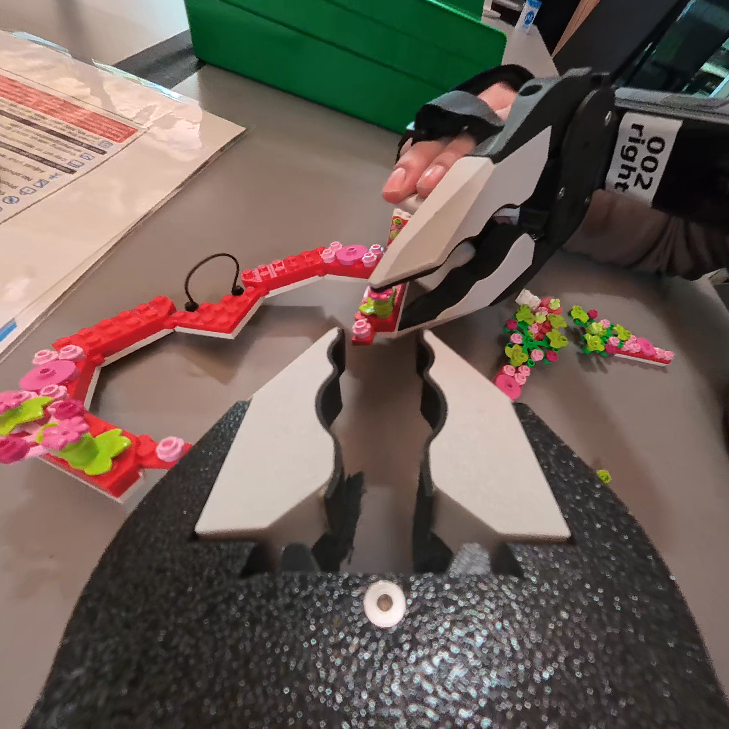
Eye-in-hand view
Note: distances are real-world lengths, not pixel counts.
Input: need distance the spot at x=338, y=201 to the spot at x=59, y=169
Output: around 17.2 centimetres
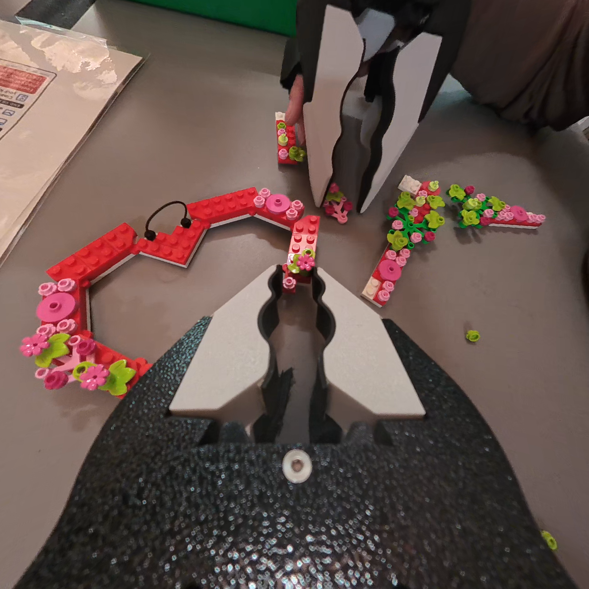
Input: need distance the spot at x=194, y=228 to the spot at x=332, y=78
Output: around 12.0 centimetres
